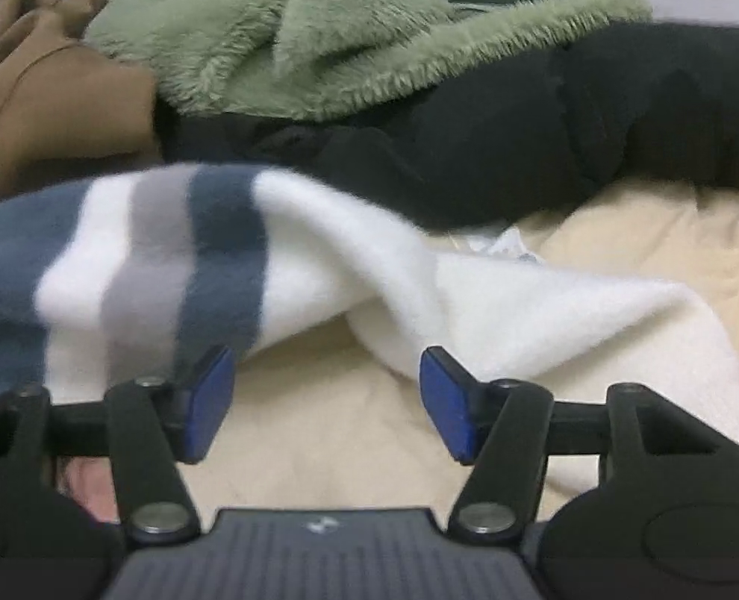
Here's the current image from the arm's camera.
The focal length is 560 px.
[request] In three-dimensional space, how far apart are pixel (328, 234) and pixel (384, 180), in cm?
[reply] Somewhere around 14.8 cm.
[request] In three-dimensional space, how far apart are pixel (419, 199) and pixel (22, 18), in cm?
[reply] Somewhere around 37.1 cm.
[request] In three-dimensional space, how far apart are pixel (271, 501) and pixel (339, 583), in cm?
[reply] Somewhere around 19.6 cm.
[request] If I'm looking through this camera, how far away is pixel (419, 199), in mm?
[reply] I'd say 330 mm.
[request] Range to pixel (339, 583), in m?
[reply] Maybe 0.050 m.
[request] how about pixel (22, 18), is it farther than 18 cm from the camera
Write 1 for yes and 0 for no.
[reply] 1
